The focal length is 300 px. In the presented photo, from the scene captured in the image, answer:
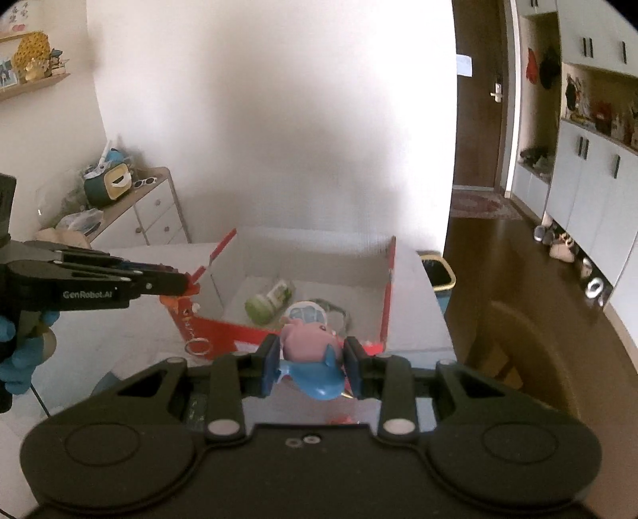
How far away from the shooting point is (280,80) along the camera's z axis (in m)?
0.93

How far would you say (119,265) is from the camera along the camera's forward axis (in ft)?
0.69

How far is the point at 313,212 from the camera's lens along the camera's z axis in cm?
126.0

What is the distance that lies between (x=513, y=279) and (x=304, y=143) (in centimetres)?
141.6

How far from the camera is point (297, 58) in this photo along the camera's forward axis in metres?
0.87

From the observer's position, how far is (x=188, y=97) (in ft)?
3.21

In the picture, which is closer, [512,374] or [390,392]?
[390,392]

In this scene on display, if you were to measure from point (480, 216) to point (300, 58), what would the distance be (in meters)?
1.86

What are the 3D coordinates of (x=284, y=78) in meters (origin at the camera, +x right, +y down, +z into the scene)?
(-0.106, -0.709, 0.925)

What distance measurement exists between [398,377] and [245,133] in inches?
46.34

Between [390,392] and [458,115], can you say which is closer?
[390,392]

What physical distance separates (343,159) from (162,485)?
1176 mm

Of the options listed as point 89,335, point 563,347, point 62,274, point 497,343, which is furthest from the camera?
point 563,347

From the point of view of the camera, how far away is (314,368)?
0.436 ft

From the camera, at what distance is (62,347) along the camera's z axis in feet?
1.39

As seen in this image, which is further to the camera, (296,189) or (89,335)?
(296,189)

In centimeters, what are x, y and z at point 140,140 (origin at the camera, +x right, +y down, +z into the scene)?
(-78.5, -59.9, 109.3)

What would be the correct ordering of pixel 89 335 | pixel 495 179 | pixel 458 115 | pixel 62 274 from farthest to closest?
pixel 495 179 > pixel 458 115 > pixel 89 335 > pixel 62 274

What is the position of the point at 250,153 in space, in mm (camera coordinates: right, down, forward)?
(-252, -479, 1120)

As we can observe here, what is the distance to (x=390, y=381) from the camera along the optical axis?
85mm

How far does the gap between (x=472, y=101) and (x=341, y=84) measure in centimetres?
183.1

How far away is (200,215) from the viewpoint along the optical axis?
1316mm

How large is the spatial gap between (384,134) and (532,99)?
78.40 inches
